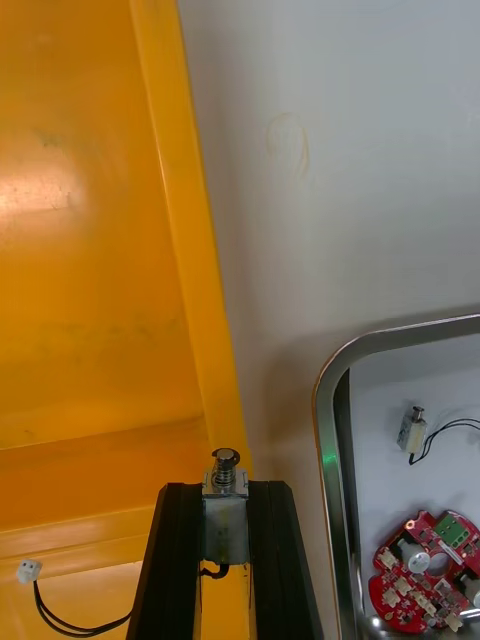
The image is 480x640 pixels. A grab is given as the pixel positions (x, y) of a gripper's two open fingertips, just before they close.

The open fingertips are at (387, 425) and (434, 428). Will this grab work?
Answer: Yes

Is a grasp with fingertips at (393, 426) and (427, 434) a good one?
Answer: Yes

